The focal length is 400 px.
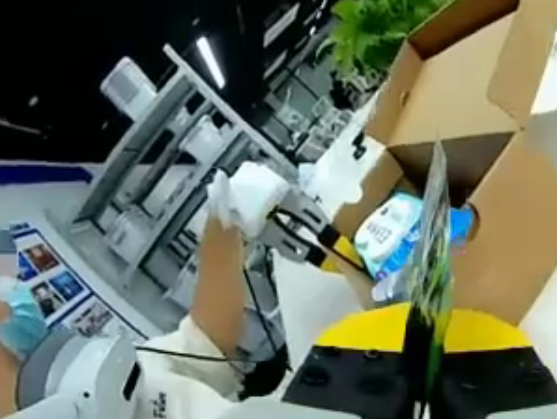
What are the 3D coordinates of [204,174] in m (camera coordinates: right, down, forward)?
(-0.506, -0.213, 2.647)

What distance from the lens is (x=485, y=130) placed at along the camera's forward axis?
10.27 inches

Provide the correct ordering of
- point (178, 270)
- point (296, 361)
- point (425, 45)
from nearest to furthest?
point (425, 45) < point (296, 361) < point (178, 270)

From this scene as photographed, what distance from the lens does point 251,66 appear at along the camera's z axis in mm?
5077

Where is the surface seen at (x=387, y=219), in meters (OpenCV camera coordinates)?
(0.119, 0.012, 0.422)

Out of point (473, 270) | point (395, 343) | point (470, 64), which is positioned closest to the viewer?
point (395, 343)

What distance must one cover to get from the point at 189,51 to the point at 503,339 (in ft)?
15.38

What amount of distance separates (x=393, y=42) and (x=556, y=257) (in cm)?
72.1

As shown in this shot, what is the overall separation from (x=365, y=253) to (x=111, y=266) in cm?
277.6

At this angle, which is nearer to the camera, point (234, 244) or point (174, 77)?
point (234, 244)

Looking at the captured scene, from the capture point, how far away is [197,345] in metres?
0.61

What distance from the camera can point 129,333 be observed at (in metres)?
2.29

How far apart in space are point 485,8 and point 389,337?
1.212 feet

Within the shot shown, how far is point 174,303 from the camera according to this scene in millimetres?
3064

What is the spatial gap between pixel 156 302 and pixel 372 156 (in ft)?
7.88

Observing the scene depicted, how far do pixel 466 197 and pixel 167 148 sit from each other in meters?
3.59

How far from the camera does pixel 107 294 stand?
8.049 ft

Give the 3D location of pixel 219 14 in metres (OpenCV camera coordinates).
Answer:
(-0.806, -2.173, 4.166)

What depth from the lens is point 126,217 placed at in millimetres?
2770

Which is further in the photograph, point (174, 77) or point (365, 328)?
point (174, 77)

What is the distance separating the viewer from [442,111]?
1.186ft

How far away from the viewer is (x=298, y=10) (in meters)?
4.79

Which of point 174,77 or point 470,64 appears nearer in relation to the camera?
point 470,64
